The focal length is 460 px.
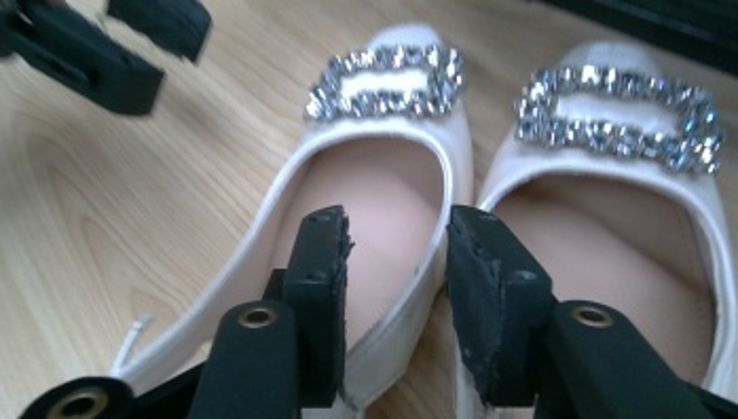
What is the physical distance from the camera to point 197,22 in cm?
17.7

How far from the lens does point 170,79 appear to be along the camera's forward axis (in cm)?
26.5

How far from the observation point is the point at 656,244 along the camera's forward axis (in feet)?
0.519

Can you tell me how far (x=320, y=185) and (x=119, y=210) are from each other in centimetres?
11.2

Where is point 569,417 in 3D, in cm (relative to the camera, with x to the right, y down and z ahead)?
(3.0, 3.1, 6.9)

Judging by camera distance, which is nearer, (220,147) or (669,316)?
(669,316)

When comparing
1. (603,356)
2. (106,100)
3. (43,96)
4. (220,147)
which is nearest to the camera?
(603,356)

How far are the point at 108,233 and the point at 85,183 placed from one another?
41mm

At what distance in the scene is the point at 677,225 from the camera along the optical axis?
6.00 inches

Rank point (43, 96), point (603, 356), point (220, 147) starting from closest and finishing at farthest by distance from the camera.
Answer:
1. point (603, 356)
2. point (220, 147)
3. point (43, 96)

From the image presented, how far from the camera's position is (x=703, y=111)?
13.7cm

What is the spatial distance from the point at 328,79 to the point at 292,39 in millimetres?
90

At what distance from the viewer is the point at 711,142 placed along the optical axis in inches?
5.24

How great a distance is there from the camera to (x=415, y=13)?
0.235 meters

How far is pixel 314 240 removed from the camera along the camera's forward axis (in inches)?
3.50

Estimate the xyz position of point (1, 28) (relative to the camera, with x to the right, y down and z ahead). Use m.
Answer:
(-0.111, -0.055, 0.137)

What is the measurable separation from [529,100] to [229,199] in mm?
139

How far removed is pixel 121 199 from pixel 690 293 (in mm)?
250

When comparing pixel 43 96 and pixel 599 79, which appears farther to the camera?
pixel 43 96

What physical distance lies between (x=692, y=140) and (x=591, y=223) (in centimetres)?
4.5

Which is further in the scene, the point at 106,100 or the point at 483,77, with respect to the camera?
the point at 483,77

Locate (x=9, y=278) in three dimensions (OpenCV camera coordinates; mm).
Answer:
(-188, 36, 234)

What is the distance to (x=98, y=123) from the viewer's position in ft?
0.870
